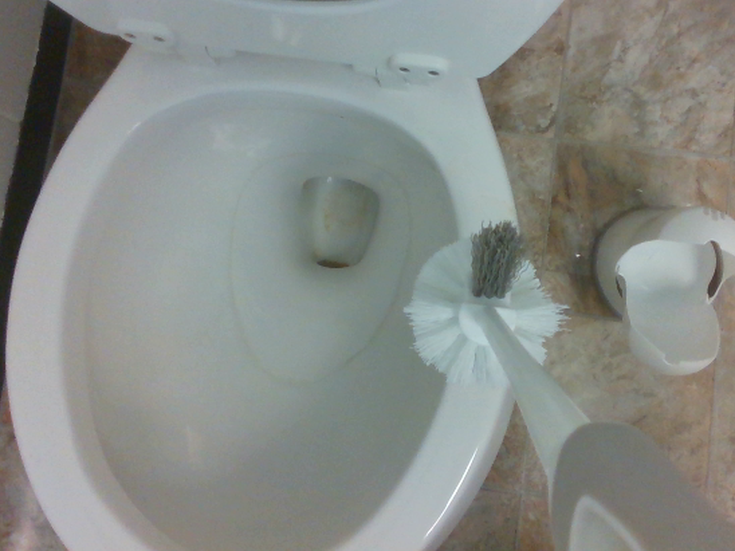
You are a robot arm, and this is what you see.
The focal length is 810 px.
<question>The toilet would fall on which page of a book spread, right or left, if the image is printed mirrored?</question>
<answer>Right</answer>
<question>Does the toilet lie within pixel columns width / 2 to width?</question>
<answer>No</answer>
<question>To bring the small white brush holder near [664, 262] to the middle of the view, should the image content be dragged right or left?</question>
<answer>Left</answer>
<question>After flipping this image so left swaps with right, is the small white brush holder near [664, 262] on the right or left?</question>
<answer>Left</answer>
